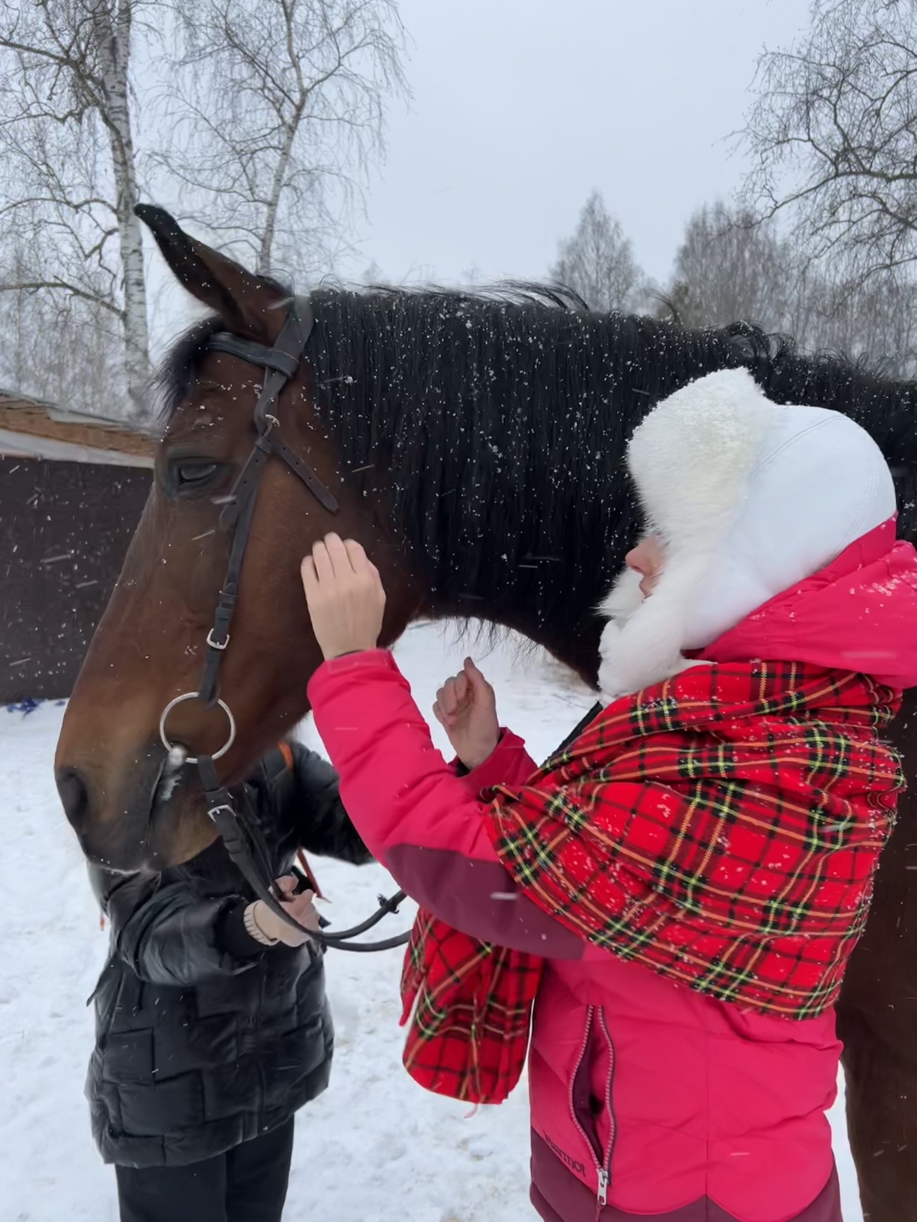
Query: What's the z-distance of the red plaid scarf from the camera? (Unit: centimetres) Don't use digits.
Result: eighty-four centimetres
Query: which is deeper the black quilted jacket or the white fur hat
Result: the black quilted jacket
Query: The white fur hat, length end to end? (Unit: centimetres) Don't use digits.
Result: thirty-one centimetres
Query: Judging from the image, how far is the black quilted jacket @ 210,990 from the white fur hat @ 734,516? (Unit: centimetres) Don't use digits.
Result: one hundred centimetres
